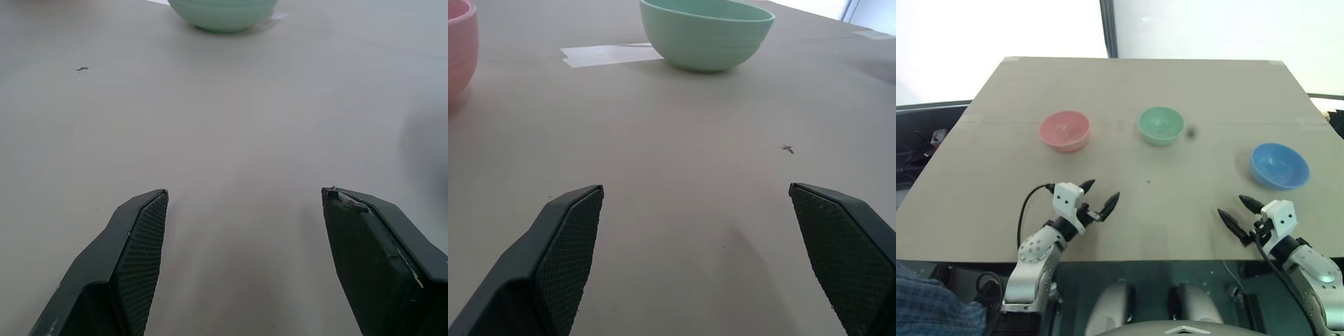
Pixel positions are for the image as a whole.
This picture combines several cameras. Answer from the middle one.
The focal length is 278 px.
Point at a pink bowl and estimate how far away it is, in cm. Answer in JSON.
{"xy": [460, 44], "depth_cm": 17.5}
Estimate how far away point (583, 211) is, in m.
0.084
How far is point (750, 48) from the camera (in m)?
0.278
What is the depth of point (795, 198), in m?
0.102
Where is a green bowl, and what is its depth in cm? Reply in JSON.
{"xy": [705, 32], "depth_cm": 25.0}
